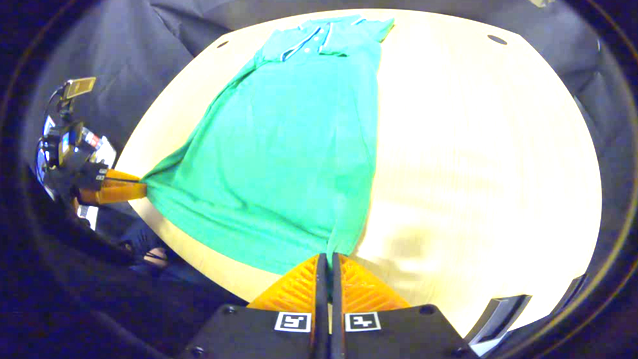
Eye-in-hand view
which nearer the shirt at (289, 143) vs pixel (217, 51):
the shirt at (289, 143)
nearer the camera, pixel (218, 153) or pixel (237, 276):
pixel (237, 276)
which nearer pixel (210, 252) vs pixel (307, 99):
pixel (210, 252)
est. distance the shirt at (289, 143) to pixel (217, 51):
58.8 centimetres
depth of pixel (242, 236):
19.5 centimetres
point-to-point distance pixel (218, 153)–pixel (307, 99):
14.7 centimetres
